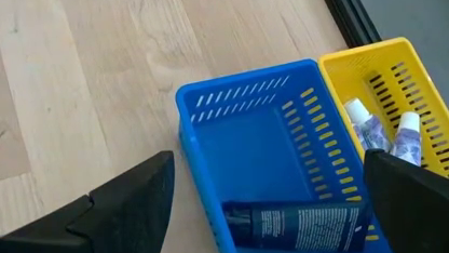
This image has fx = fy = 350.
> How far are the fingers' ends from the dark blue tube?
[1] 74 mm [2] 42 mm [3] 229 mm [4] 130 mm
[4]
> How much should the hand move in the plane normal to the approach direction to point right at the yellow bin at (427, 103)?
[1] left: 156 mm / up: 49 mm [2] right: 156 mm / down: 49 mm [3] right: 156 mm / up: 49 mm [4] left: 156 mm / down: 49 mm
[2]
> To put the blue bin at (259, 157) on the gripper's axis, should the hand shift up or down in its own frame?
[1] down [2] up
[1]
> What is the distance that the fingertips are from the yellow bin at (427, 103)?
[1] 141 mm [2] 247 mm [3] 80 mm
[2]
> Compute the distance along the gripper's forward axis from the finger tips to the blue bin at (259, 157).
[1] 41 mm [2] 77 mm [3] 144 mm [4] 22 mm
[3]
